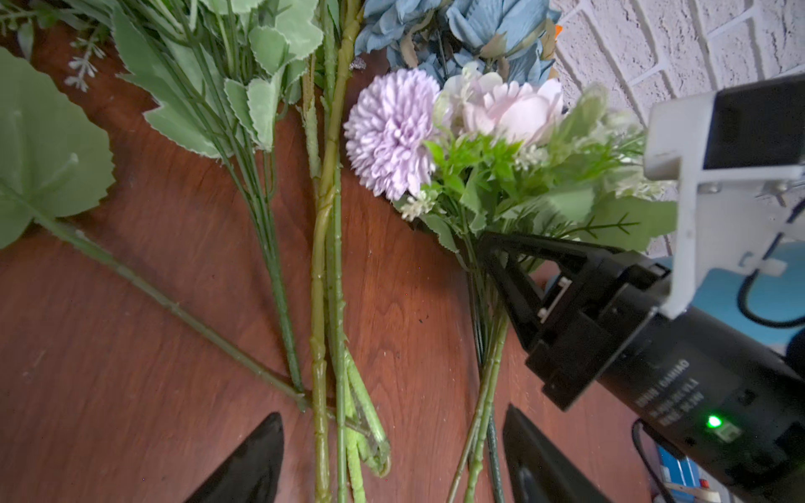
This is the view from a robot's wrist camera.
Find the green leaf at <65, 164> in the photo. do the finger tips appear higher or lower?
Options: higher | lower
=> lower
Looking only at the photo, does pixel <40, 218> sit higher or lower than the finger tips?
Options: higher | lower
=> higher
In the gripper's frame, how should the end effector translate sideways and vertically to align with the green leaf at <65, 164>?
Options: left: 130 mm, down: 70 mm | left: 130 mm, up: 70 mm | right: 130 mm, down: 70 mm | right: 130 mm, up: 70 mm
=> left: 130 mm, up: 70 mm
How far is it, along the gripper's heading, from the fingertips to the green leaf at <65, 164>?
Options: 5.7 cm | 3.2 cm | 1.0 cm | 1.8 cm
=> 5.7 cm
